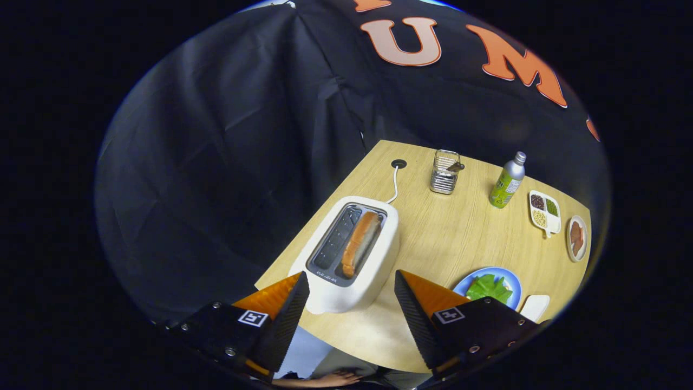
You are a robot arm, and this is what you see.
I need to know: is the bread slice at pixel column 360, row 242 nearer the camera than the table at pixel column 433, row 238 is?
Yes
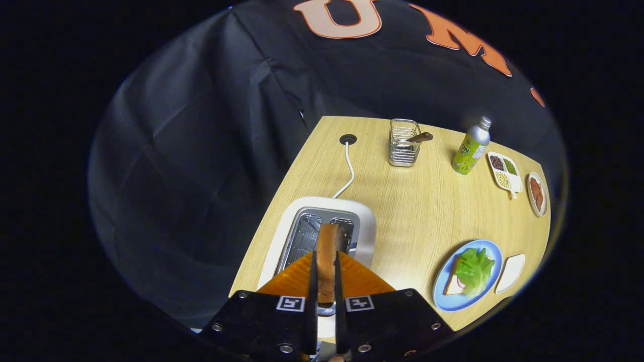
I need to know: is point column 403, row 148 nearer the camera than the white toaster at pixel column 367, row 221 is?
No
